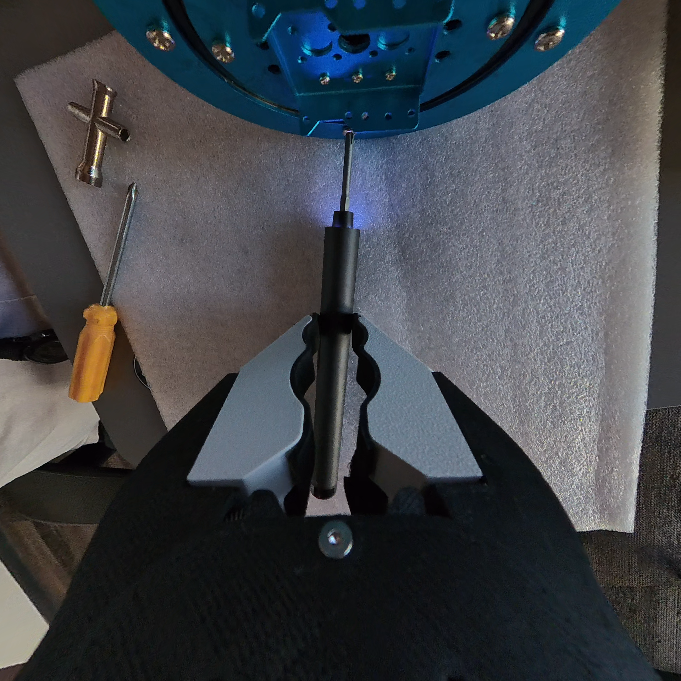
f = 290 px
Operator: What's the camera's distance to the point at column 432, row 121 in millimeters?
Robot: 110
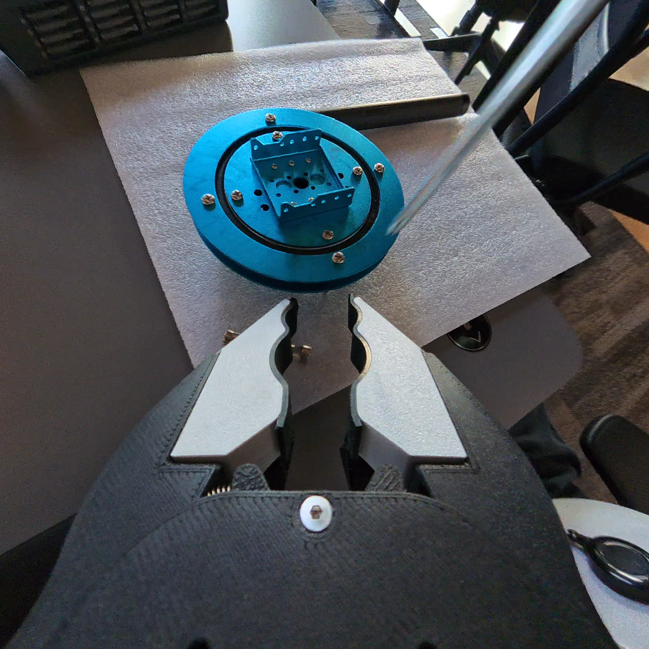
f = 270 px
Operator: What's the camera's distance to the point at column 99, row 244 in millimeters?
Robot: 158
